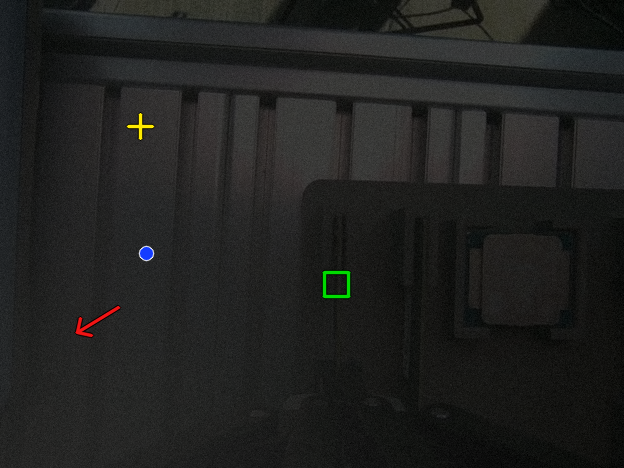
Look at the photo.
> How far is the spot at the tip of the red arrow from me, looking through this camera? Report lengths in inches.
roughly 7.7 in
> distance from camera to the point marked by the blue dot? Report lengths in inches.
roughly 7.7 in
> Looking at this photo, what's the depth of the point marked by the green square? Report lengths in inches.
roughly 7.2 in
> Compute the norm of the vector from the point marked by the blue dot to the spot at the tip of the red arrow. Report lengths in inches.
roughly 2.1 in
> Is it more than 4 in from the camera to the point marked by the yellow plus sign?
yep
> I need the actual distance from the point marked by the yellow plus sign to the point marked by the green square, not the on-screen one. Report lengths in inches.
roughly 5.1 in
